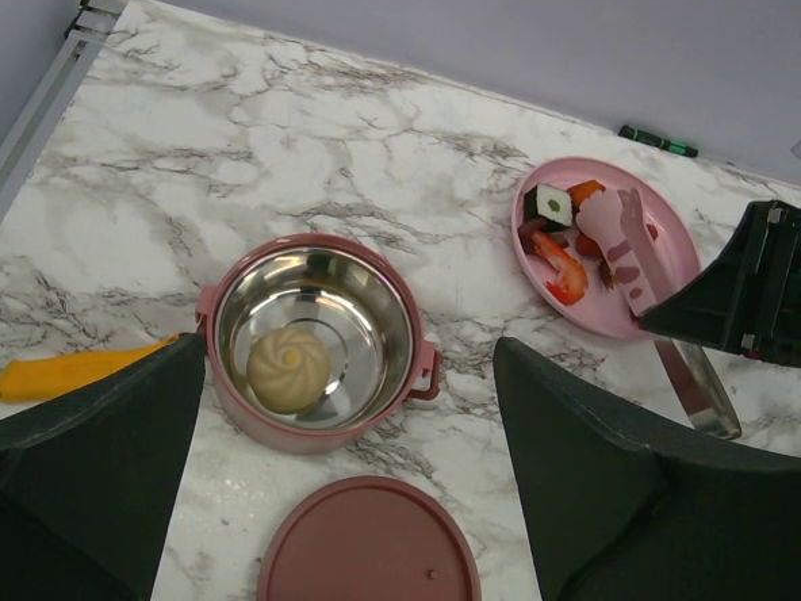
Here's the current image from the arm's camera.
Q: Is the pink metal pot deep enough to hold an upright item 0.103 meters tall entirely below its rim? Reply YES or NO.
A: NO
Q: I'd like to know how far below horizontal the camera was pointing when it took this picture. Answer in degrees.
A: 60
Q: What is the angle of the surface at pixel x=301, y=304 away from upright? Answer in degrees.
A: 64
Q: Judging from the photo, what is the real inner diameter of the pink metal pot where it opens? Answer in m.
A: 0.136
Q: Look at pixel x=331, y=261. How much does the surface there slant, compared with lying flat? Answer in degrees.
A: 68
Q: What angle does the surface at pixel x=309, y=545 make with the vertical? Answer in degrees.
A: 89
